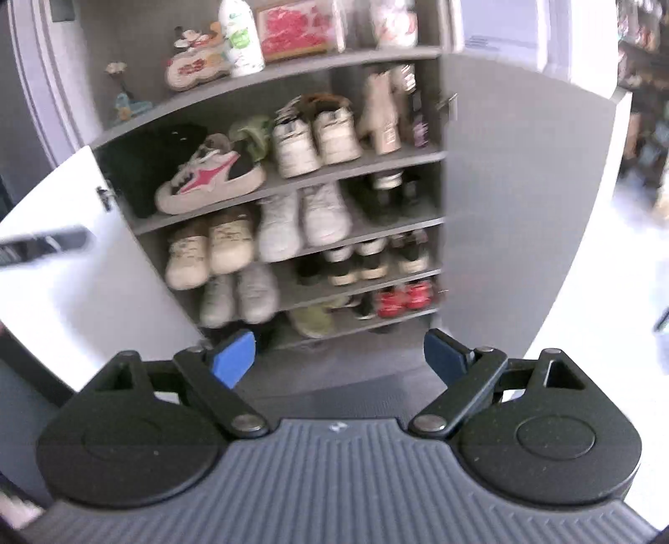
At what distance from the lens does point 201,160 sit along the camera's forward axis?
577 mm

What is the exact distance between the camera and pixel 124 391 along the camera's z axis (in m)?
0.061

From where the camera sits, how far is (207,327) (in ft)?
2.796

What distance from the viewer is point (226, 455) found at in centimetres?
4.9

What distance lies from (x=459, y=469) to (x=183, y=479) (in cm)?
4.9

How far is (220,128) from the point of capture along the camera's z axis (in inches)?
27.79

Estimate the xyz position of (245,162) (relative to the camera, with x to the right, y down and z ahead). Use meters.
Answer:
(-0.201, -0.247, 0.590)

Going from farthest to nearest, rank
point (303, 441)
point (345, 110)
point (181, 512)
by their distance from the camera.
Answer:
point (345, 110), point (303, 441), point (181, 512)

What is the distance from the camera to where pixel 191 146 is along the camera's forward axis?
0.634m

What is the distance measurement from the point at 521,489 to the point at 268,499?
0.043 metres

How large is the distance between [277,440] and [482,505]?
4.0 cm

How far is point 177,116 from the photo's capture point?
2.140 feet

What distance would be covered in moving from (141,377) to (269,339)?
0.987 meters

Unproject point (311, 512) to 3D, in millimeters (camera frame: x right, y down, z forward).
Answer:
(-5, 36, 38)

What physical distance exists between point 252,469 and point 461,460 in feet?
0.127

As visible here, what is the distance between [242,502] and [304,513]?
0.010m

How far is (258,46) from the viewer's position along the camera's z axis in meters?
0.447

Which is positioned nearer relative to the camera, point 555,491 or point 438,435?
point 555,491

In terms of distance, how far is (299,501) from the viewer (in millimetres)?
40

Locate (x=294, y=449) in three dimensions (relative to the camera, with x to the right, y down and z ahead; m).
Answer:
(-0.009, 0.032, 0.053)

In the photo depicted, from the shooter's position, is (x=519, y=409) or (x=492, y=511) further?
(x=519, y=409)

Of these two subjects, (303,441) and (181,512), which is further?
(303,441)

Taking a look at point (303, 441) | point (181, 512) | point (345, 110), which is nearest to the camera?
point (181, 512)
